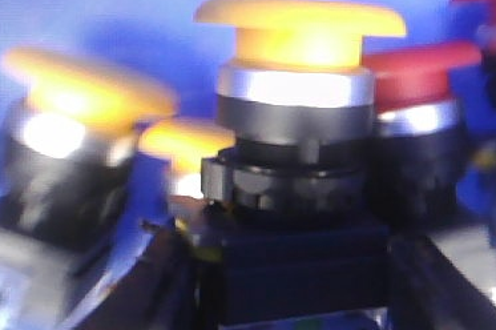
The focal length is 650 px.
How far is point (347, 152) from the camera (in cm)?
11.4
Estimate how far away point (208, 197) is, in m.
0.120
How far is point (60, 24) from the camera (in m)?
0.168
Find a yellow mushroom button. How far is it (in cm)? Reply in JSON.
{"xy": [282, 33], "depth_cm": 10.6}
